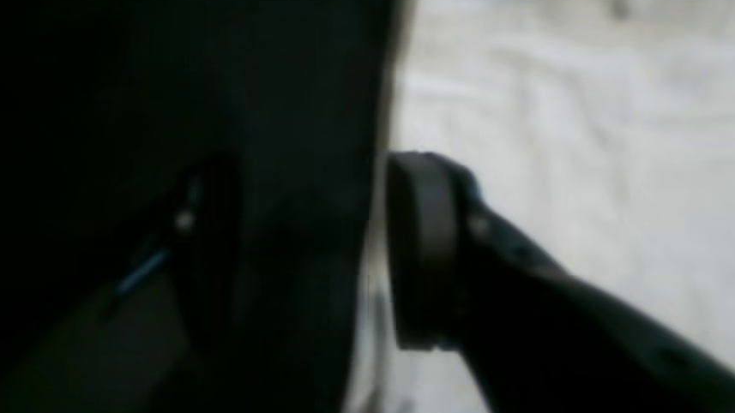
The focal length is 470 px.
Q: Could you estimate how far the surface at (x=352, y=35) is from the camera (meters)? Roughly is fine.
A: It's roughly 0.16 meters from the lens.
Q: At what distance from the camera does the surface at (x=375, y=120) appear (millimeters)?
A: About 166 millimeters from the camera.
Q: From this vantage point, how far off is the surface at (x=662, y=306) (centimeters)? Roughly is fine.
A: Roughly 18 centimeters.
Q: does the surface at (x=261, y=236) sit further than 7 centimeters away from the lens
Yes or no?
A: Yes
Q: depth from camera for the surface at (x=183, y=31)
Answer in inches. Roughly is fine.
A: 6 inches from the camera.
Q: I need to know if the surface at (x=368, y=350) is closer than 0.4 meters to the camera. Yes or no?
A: Yes
